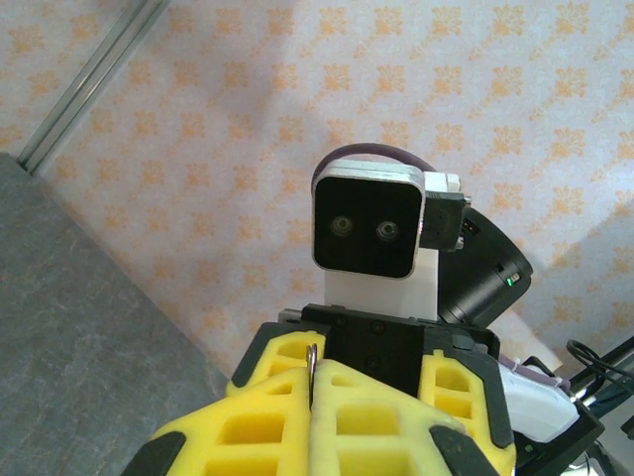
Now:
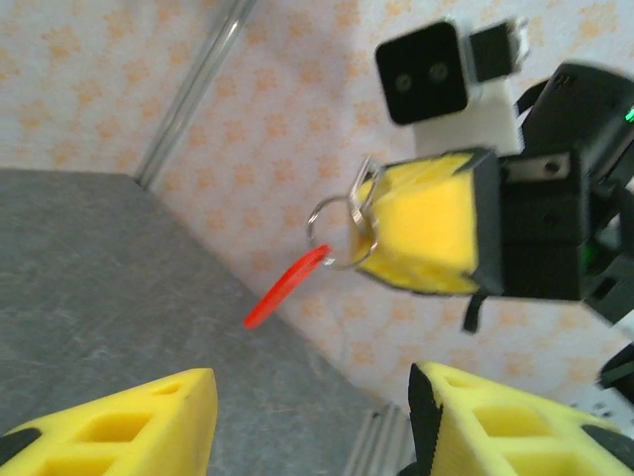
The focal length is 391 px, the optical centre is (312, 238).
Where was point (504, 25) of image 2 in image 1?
moved
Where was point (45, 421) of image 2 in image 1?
on the gripper
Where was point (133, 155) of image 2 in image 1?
[18, 132]
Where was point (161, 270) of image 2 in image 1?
[43, 278]
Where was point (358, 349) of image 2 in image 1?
hidden
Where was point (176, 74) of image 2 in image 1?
[80, 49]
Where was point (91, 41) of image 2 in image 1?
out of view
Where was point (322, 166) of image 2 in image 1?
[239, 176]
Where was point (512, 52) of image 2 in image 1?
moved
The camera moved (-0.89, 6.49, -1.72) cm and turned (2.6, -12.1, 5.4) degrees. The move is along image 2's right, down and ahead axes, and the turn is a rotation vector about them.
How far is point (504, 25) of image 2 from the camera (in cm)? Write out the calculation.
In image 1: it moved, so can't triangulate
Depth by eye ~ 16.6 cm
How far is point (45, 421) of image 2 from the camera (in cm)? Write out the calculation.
In image 1: it moves with the camera, so can't triangulate
Depth by eye ~ 6.6 cm
